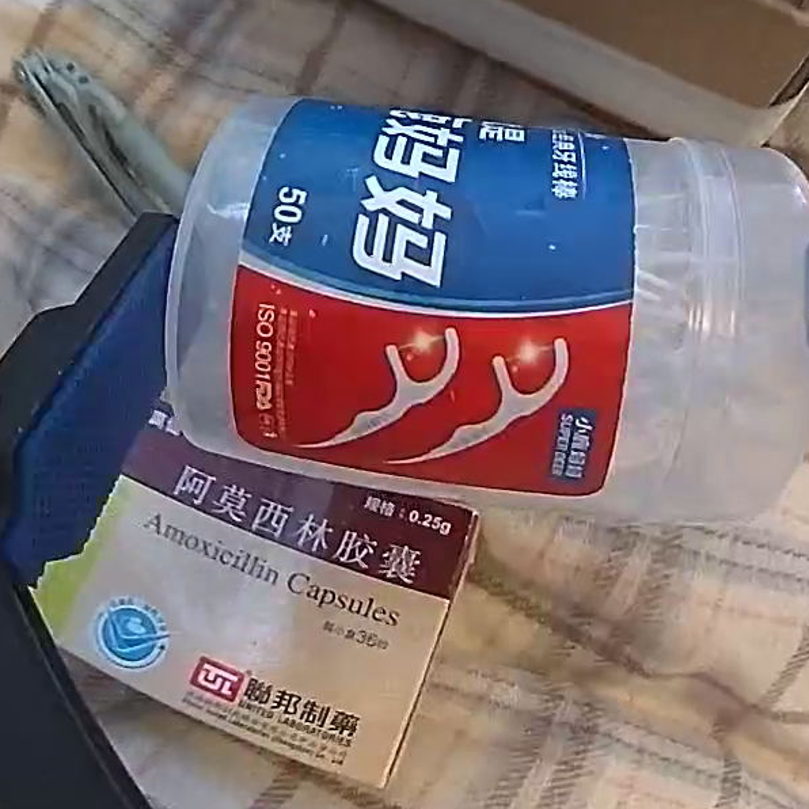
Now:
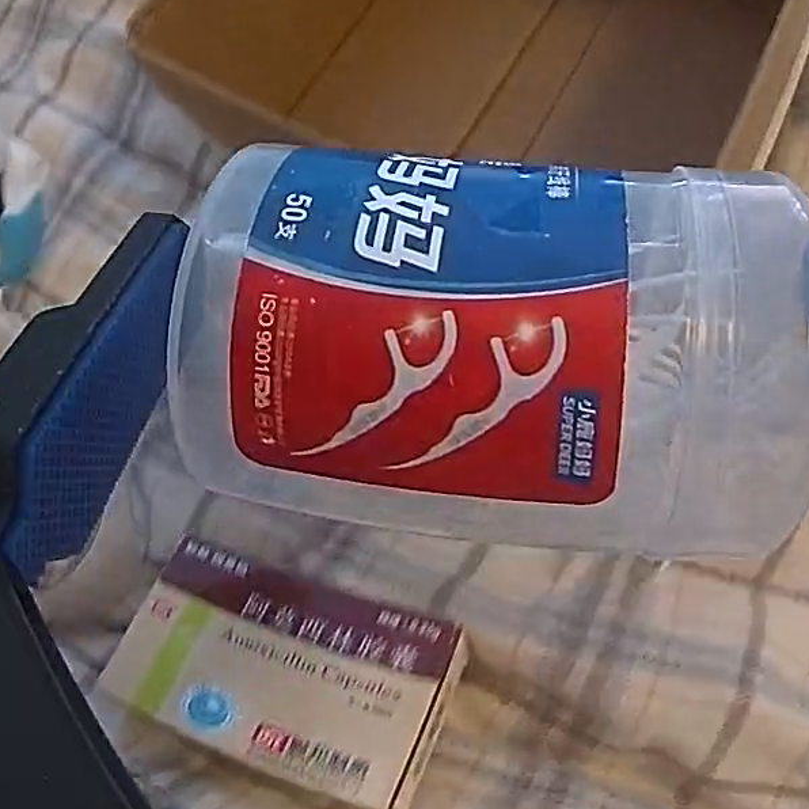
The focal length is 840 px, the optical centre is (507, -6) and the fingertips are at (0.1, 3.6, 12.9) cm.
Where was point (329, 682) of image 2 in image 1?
[299, 597]
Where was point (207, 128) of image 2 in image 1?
out of view
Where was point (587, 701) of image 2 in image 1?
[633, 614]
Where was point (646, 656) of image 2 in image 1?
[713, 555]
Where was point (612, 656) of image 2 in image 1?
[673, 555]
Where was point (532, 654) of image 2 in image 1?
[567, 554]
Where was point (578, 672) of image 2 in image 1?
[629, 577]
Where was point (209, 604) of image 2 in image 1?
[131, 477]
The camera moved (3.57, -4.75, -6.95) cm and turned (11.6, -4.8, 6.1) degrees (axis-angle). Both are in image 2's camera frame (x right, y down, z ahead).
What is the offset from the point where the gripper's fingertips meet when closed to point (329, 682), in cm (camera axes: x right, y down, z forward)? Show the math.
Match in image 1: (299, 597)
Lens distortion: too large to triangulate
Depth by eye ≈ 18.8 cm
Right of the camera ≈ -5.4 cm
Down from the camera ≈ 21.1 cm
Offset = (right, down, depth) - fingertips = (-5.4, 21.1, 18.8) - (0.1, 3.6, 12.9) = (-5.5, 17.5, 5.9) cm
Between the fingers? no
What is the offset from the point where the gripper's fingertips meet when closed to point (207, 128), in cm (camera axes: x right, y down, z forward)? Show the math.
Match in image 1: out of view, so can't triangulate
Depth by eye ≈ 31.0 cm
Right of the camera ≈ -11.7 cm
Down from the camera ≈ 5.2 cm
Offset = (right, down, depth) - fingertips = (-11.7, 5.2, 31.0) - (0.1, 3.6, 12.9) = (-11.8, 1.6, 18.1) cm
Between the fingers? no
